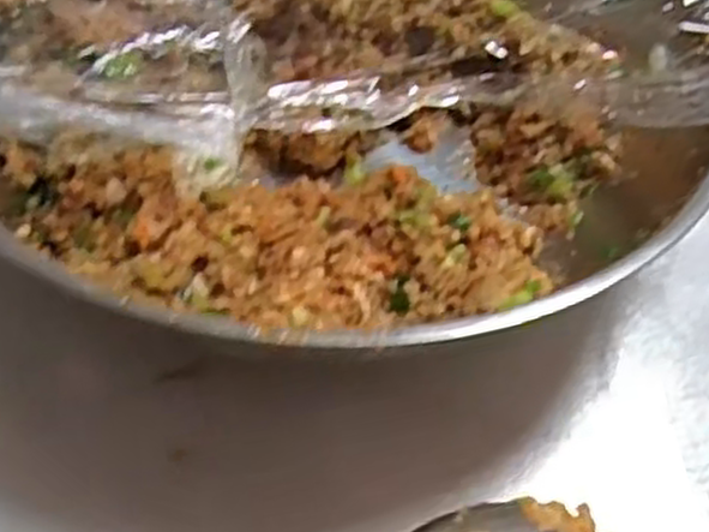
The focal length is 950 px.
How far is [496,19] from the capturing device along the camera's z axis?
0.457 meters

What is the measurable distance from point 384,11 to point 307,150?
0.082 metres

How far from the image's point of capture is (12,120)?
1.164 ft

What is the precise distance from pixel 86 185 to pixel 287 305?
0.095 metres

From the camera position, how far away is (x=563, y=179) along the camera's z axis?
43.2cm

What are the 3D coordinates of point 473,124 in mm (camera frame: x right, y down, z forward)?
(58, -69, 462)

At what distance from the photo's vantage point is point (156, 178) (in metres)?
0.397

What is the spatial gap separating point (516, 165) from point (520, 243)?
4.6 cm

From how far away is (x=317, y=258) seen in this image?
0.384 meters

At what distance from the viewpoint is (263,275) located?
39.2cm

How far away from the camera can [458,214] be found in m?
0.400

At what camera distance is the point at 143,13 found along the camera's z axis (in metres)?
0.427

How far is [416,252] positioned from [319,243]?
4.2 cm

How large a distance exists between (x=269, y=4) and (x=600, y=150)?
0.168 metres

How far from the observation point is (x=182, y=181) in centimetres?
39.4

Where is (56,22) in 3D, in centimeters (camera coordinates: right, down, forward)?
(-13.0, -10.6, 41.5)

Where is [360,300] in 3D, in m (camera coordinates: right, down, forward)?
(0.002, 0.014, 0.386)
